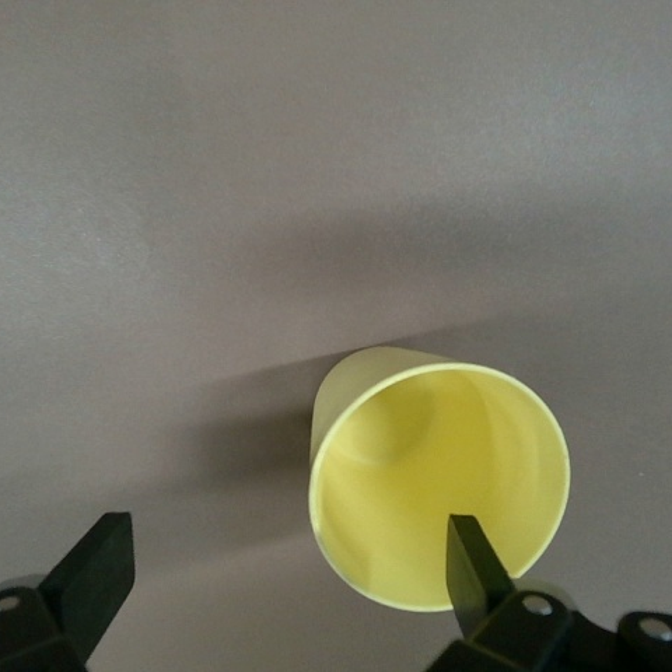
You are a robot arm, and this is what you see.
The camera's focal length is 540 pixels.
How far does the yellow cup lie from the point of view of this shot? 233 mm.
